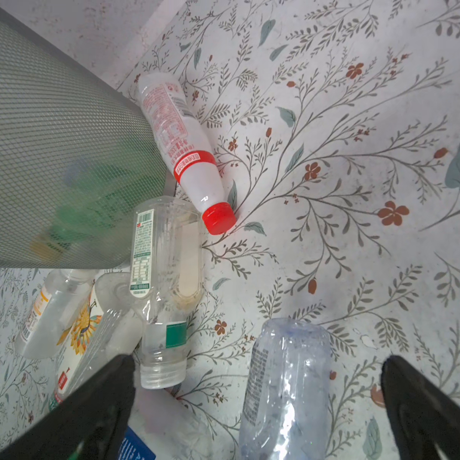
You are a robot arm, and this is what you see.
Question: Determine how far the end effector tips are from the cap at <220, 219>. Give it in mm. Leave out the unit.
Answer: 166

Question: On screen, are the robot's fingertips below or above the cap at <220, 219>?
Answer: below

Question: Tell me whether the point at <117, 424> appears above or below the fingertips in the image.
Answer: below

